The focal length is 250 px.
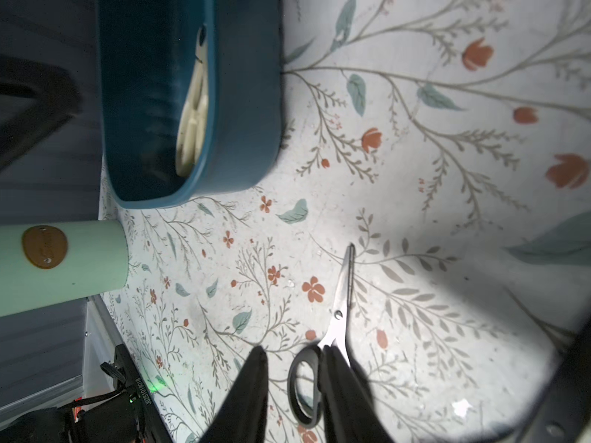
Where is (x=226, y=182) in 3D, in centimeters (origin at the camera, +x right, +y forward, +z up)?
(-4.2, 15.1, 2.2)

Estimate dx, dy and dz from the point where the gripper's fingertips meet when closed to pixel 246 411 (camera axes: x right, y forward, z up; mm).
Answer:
(-14, -32, 4)

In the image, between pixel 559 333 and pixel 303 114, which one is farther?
pixel 303 114

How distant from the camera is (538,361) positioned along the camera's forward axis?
0.325 ft

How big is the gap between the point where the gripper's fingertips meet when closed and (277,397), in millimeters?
122

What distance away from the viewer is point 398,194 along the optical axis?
0.421ft

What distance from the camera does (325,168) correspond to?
154 mm

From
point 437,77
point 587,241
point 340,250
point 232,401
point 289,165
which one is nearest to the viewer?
point 232,401

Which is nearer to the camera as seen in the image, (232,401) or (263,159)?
(232,401)

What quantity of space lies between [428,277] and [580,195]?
6.1cm

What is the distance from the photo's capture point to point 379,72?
131mm

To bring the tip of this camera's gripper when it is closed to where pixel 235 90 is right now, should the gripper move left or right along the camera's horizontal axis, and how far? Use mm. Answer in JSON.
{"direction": "left", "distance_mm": 32}

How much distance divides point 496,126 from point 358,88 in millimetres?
69

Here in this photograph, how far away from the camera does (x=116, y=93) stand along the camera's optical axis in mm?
219

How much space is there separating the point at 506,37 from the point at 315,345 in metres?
0.176

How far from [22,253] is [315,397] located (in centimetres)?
35.8

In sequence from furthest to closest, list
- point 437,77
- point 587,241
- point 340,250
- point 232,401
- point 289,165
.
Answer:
point 289,165 > point 340,250 > point 437,77 > point 587,241 > point 232,401

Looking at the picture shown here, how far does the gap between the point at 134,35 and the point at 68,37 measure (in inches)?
10.70

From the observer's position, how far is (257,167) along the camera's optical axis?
160mm

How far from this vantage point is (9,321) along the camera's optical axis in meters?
0.461

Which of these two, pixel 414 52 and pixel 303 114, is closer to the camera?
pixel 414 52

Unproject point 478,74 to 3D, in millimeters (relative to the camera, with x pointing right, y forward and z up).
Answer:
(79, 106, 59)

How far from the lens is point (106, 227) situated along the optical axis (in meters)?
0.368

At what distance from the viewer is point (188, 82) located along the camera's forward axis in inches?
9.64

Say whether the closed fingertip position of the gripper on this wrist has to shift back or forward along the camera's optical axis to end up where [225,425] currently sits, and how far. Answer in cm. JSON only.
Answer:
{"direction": "back", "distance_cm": 3.6}

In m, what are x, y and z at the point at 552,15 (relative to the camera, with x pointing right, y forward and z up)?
(0.096, 0.091, 0.072)

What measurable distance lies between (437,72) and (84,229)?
0.432 metres
